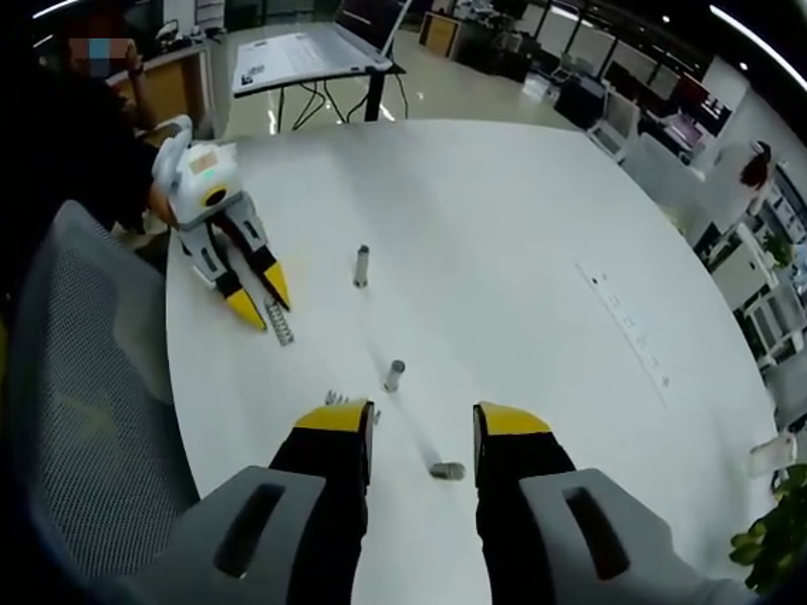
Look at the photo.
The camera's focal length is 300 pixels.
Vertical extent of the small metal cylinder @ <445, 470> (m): 0.057
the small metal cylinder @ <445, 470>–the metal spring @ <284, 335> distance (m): 0.200
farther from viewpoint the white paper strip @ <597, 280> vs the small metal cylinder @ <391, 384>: white paper strip
